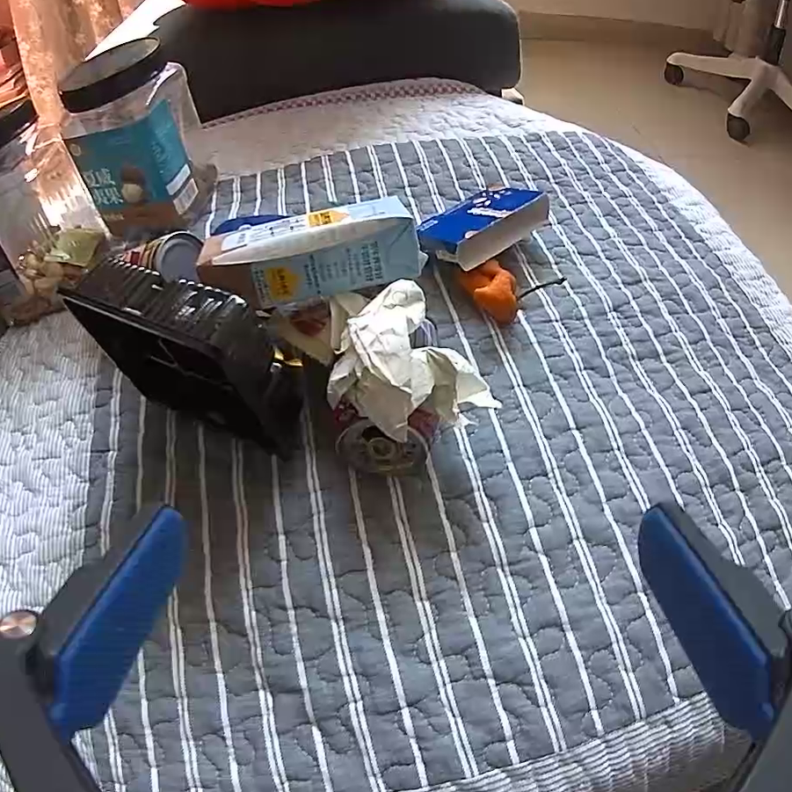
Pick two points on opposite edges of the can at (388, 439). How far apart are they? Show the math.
True size ~ 4.7 cm
Endpoints: (336, 434), (430, 444)
Size in the image = sqrt((430 - 336)**2 + (444 - 434)**2) = 95 px
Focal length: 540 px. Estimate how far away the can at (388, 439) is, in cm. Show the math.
Distance from the camera = focal length * true size / size in the image = 540 * 4.7 / 95 = 26.7 cm
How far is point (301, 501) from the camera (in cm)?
27.8
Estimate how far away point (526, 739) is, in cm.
19.7
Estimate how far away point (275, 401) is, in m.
0.26
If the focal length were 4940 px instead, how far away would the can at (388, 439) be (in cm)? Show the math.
Distance from the camera = focal length * true size / size in the image = 4940 * 4.7 / 95 = 244.4 cm
